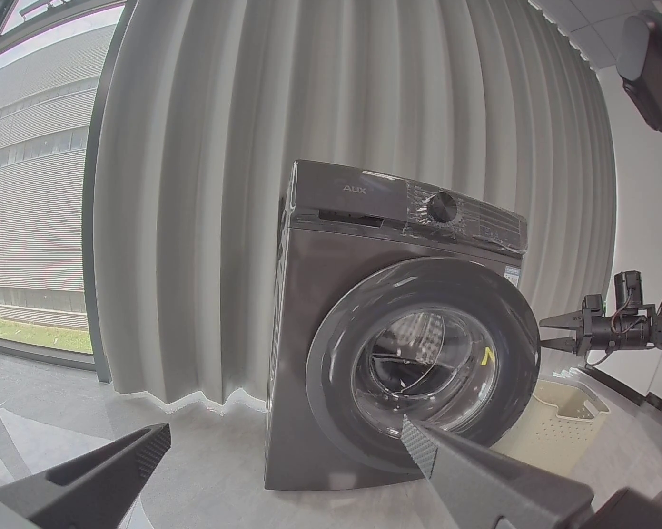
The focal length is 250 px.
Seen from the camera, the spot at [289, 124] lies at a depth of 77.5 cm.
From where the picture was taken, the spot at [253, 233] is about 82.3 cm away.
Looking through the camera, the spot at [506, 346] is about 50.6 cm away.
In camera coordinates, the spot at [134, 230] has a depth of 68.1 cm.
